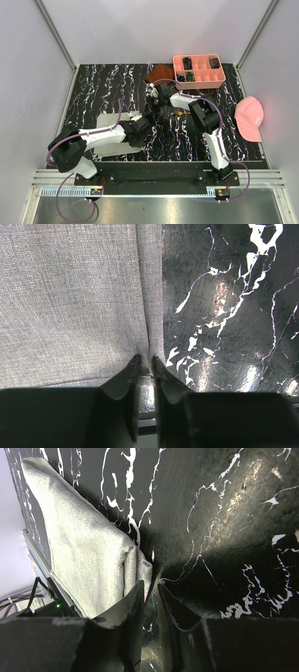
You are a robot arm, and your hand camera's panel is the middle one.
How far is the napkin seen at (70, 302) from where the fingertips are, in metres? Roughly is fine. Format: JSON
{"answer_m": 0.07}
